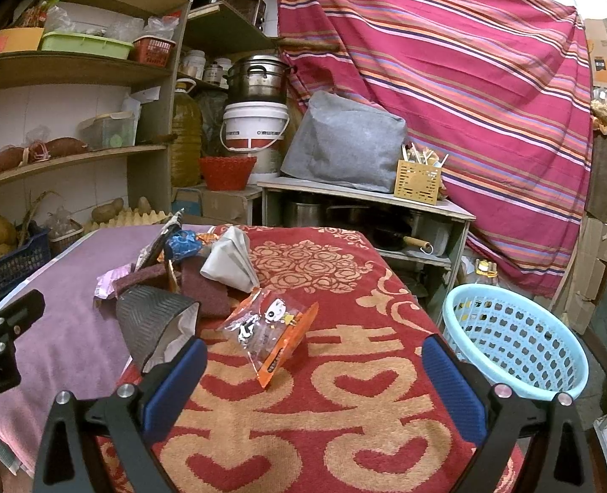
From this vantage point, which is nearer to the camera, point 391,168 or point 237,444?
point 237,444

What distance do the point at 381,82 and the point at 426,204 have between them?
2.145 feet

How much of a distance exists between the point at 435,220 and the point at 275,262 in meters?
0.691

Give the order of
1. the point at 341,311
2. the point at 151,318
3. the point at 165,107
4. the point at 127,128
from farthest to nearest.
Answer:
the point at 165,107, the point at 127,128, the point at 341,311, the point at 151,318

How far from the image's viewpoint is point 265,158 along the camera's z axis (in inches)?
42.32

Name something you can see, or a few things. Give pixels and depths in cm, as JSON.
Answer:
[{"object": "red desk", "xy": [312, 439], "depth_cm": 14.8}, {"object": "orange snack wrapper", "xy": [272, 335], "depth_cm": 20.6}, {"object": "blue basket", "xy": [519, 346], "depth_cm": 30.4}]

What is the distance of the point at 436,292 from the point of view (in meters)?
0.935

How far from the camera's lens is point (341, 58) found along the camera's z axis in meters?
0.999

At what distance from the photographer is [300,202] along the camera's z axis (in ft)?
3.337

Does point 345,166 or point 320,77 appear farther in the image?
point 320,77

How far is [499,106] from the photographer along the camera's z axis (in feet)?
2.797

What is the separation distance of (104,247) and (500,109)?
1583 millimetres

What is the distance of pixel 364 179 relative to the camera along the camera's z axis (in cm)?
89.5

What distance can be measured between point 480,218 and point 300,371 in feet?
3.961

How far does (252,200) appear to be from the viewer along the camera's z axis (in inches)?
35.41

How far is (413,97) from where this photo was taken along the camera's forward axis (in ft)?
3.110

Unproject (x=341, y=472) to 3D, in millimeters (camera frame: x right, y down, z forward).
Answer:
(24, 148, 122)

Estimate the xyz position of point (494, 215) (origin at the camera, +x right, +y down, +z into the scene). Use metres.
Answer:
(0.917, -0.162, 1.007)
